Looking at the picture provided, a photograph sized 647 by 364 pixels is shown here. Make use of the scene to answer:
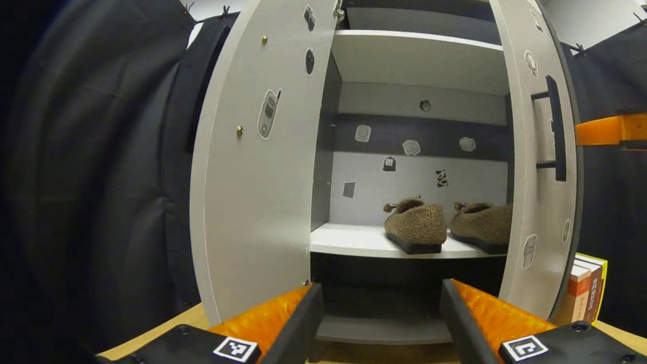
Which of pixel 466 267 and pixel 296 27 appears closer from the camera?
pixel 296 27

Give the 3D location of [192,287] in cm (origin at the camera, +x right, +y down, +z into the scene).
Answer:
(-60.2, 51.3, 91.9)

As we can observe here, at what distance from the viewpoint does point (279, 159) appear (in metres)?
0.286

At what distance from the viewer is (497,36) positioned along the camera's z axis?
468 mm

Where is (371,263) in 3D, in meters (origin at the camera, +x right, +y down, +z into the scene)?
(0.115, 0.240, 0.619)

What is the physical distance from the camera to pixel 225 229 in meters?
0.186

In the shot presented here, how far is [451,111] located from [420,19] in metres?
0.305

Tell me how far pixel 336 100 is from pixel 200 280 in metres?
0.579

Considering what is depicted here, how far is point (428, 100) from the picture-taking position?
603 millimetres

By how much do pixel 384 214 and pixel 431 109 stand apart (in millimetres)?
345

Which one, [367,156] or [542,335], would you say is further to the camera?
[367,156]

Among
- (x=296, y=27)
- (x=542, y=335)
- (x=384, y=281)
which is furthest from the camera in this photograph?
(x=384, y=281)

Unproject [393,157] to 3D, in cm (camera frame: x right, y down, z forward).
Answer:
(18.2, -7.2, 63.7)

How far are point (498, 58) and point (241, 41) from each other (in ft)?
1.729

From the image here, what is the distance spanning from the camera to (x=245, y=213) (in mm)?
216

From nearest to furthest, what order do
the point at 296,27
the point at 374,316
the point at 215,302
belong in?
the point at 215,302, the point at 296,27, the point at 374,316

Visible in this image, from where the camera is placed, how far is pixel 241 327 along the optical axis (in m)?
0.095

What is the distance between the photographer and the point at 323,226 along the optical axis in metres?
0.602

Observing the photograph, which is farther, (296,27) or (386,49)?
(386,49)

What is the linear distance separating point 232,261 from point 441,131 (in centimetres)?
60.7

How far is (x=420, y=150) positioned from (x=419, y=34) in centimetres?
33.8

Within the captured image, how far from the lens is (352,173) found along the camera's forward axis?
663 millimetres

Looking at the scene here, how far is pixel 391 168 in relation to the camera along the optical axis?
0.641 metres
